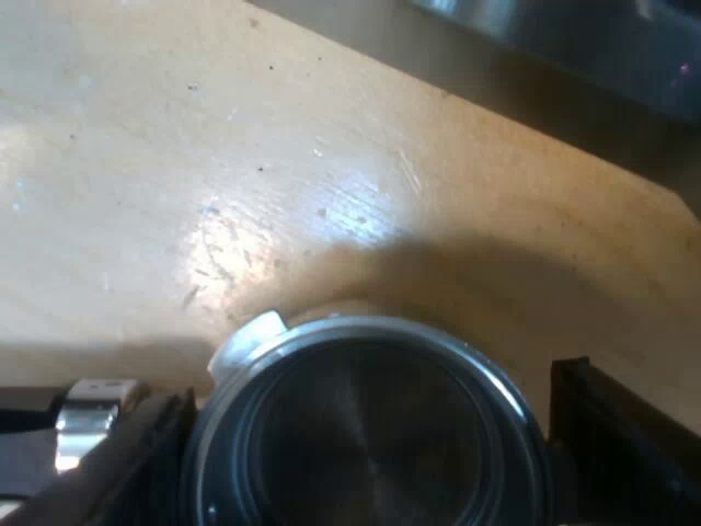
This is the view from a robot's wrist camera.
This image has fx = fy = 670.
What is the depth value of pixel [251, 35]? I need it in cm. Format: JSON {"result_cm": 13.4}
How far off is pixel [279, 398] from pixel [478, 481]? I need it in cm. Format: JSON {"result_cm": 4.1}
Could you estimate how far pixel [355, 214] is from the camera? I need it in cm. Format: JSON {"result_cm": 13.9}
Looking at this photo, what's the depth of pixel [600, 345]? I need it in cm. Format: JSON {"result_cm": 13.8}
I'm checking: pixel [295, 429] further than 20 centimeters from the camera? Format: JSON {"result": false}
Say how far pixel [295, 429] is from pixel [600, 345]. I need it in cm. Format: JSON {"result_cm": 6.4}
